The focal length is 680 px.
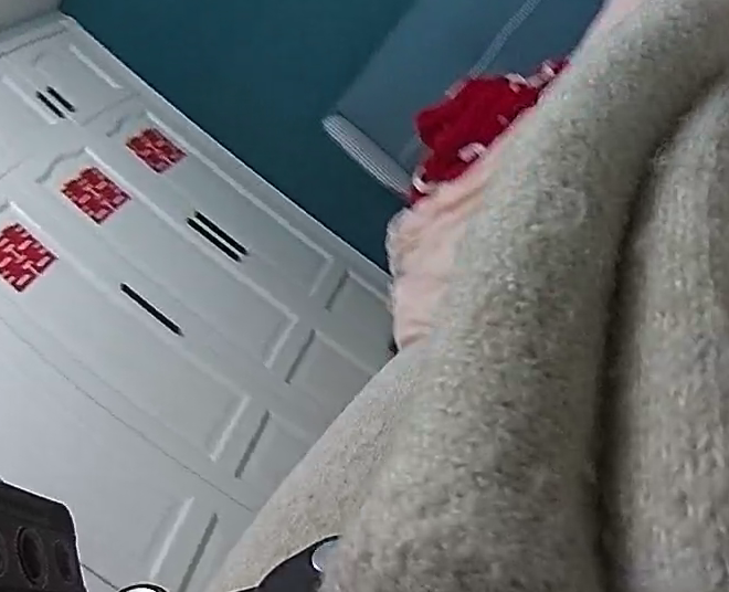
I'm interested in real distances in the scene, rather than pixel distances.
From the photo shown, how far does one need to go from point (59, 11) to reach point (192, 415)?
6.149ft

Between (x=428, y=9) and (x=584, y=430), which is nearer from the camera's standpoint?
(x=584, y=430)

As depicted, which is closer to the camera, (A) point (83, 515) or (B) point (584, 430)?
(B) point (584, 430)

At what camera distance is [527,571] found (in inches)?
2.58

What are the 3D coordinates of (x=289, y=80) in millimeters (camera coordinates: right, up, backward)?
(-295, 755, -2378)

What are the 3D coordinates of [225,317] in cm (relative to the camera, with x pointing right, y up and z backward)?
(-44.3, -6.9, -214.1)

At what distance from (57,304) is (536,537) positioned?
194.3cm

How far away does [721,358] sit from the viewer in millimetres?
74

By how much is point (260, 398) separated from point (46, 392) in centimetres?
65.7

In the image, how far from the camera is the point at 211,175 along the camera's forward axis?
252.6 cm

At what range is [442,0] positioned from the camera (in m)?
1.960

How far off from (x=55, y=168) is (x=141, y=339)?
2.217ft

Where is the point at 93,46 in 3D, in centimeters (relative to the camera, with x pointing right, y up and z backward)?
(-118.3, 96.6, -255.5)

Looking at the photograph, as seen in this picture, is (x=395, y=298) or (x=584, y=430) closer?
(x=584, y=430)

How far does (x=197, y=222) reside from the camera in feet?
7.664

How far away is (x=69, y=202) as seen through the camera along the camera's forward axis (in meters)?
2.046

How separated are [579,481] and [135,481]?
67.33 inches

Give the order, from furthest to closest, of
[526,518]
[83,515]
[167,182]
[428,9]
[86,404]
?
[167,182], [428,9], [86,404], [83,515], [526,518]

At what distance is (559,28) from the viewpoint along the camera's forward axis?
180.0 cm

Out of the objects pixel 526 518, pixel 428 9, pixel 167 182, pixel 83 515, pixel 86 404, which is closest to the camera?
pixel 526 518

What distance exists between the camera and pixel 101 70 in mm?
2509

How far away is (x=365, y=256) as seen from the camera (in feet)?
8.865
